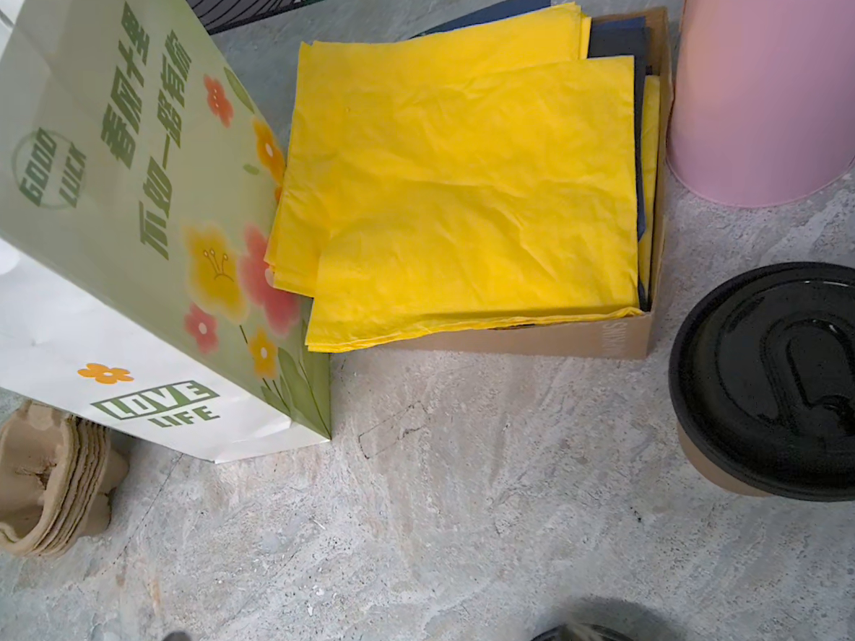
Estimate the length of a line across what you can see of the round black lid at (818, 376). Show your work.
True size: about 8.5 cm
Edges: (818, 263), (818, 499)
Size in pixels = 499 - 263 = 236 px
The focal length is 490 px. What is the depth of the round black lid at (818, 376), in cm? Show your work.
Depth = focal length * true size / size in pixels = 490 * 8.5 / 236 = 17.6 cm
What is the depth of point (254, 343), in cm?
28.9
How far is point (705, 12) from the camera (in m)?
0.239
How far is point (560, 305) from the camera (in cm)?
29.8
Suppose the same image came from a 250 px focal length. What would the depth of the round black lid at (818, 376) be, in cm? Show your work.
Depth = focal length * true size / size in pixels = 250 * 8.5 / 236 = 9.0 cm
